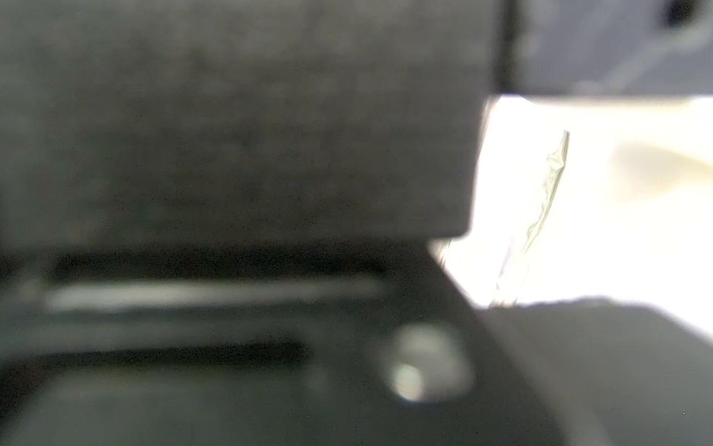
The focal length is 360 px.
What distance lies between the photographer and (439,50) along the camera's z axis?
3.4cm

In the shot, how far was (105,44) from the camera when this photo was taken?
0.84 inches

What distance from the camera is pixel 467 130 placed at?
0.035 metres

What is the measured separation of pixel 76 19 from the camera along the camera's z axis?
0.021 meters

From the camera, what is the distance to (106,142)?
2.4 centimetres

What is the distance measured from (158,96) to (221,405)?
24 millimetres

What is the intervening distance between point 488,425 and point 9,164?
0.040m

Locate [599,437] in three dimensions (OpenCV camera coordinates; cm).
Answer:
(1.9, 1.5, 3.1)

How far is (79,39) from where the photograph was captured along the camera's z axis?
2.1cm

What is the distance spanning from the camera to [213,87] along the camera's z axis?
0.025 meters

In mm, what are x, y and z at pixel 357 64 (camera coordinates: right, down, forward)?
(0, -13, 31)

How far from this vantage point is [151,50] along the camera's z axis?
22mm

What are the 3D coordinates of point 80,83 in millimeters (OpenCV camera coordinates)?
(-18, -9, 22)

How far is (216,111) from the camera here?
33 millimetres

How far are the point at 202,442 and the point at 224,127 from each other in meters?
0.025

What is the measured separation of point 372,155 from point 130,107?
18 mm

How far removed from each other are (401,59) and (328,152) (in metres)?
0.011
